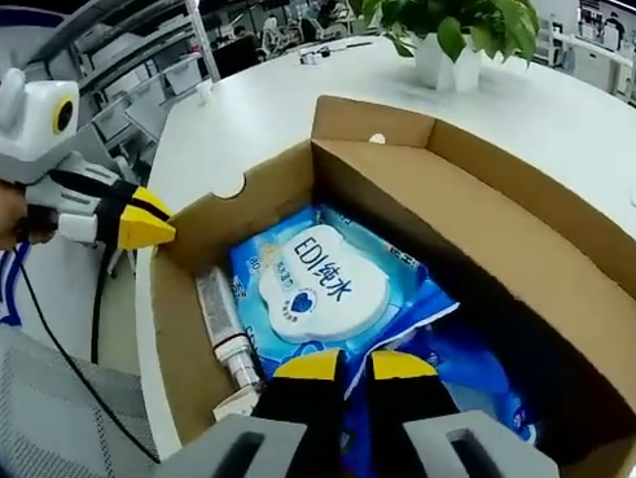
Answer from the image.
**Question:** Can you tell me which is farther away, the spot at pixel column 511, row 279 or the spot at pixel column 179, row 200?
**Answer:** The spot at pixel column 179, row 200

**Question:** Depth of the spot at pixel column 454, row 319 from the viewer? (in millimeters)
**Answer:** Around 125 mm

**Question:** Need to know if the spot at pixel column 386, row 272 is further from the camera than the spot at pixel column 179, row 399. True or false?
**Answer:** True

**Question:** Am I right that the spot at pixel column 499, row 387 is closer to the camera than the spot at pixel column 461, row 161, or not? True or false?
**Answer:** True

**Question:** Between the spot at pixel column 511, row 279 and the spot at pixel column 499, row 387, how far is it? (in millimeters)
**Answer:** Around 51 mm

